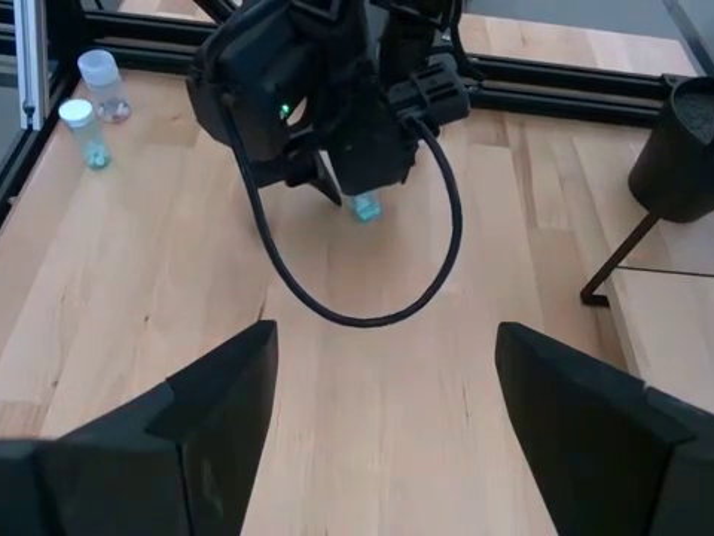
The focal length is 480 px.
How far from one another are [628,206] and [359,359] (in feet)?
1.09

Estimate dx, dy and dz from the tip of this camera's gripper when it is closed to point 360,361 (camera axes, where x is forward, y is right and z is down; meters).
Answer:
(0.272, -0.004, 0.055)

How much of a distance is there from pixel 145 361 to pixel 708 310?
0.44 metres

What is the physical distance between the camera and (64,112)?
16.01 inches

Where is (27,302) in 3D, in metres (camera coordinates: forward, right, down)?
(0.375, -0.264, 0.028)

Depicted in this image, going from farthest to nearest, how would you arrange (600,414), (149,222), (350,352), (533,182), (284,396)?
(533,182) > (149,222) > (350,352) > (284,396) > (600,414)

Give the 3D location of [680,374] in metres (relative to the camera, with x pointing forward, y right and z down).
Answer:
(0.356, 0.235, 0.077)

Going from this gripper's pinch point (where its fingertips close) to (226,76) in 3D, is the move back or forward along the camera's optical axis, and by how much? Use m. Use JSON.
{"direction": "forward", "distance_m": 0.143}

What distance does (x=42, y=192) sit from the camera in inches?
16.99

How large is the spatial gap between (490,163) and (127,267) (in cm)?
37.1

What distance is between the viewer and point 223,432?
73mm

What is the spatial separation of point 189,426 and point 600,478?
6.0 cm

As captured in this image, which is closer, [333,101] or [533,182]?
[333,101]

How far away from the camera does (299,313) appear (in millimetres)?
398

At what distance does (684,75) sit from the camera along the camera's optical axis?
2.093 ft

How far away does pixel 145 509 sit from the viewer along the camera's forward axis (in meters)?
0.05

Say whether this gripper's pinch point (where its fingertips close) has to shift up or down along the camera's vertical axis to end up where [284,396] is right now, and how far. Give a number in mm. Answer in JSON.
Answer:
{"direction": "down", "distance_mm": 78}

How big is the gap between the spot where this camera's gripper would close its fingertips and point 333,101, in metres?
0.25

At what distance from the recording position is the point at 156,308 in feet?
1.26

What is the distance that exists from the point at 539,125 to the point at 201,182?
0.38m

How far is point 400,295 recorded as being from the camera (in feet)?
1.37

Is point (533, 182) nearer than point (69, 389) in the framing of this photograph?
No

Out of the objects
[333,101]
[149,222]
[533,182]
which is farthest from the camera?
[533,182]

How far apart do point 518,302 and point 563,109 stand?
0.886 feet

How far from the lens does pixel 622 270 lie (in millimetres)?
401

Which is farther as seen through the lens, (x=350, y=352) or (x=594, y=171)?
(x=594, y=171)

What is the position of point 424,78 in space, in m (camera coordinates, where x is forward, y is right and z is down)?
(0.383, 0.053, -0.150)
